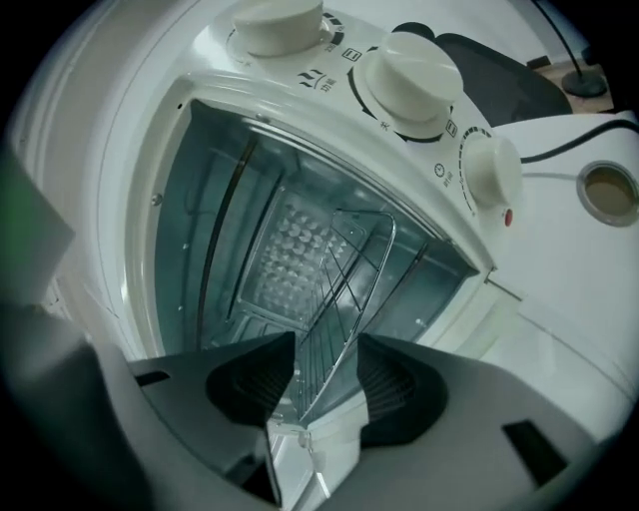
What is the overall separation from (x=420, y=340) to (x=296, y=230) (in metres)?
0.272

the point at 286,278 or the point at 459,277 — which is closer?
the point at 459,277

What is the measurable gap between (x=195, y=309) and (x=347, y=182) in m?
0.199

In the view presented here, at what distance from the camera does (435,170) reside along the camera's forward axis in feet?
0.166

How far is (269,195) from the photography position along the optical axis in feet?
0.781

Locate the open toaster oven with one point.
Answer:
[140, 229]

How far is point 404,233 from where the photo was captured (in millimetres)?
126

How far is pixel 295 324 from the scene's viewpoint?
383 millimetres

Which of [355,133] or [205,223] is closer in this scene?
[355,133]

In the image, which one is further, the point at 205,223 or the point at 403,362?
the point at 205,223

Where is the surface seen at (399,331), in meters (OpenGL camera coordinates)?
(0.083, -0.078, -0.140)

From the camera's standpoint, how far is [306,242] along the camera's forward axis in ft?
1.028

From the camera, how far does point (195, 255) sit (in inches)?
4.41

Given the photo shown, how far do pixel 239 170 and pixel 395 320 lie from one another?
212mm

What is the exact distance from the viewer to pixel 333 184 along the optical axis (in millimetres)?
95

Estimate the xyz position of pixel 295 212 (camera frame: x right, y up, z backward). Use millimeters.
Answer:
(-53, 93, -288)

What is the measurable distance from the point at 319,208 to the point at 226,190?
0.666 feet

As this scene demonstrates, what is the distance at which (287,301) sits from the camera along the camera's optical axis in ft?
1.187
